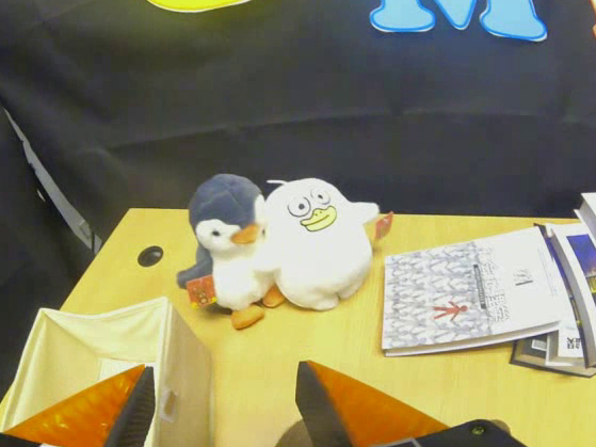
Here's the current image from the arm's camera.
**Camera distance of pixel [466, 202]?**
Approx. 27.3 inches

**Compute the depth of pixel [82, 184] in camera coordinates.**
Approx. 32.0 inches

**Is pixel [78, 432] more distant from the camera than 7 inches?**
No

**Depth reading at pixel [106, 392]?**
Approx. 4.0 inches

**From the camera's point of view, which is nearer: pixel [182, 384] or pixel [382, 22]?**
Pixel [182, 384]

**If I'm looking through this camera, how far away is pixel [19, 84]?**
Approx. 23.2 inches

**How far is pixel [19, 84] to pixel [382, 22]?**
Approx. 32.3 inches

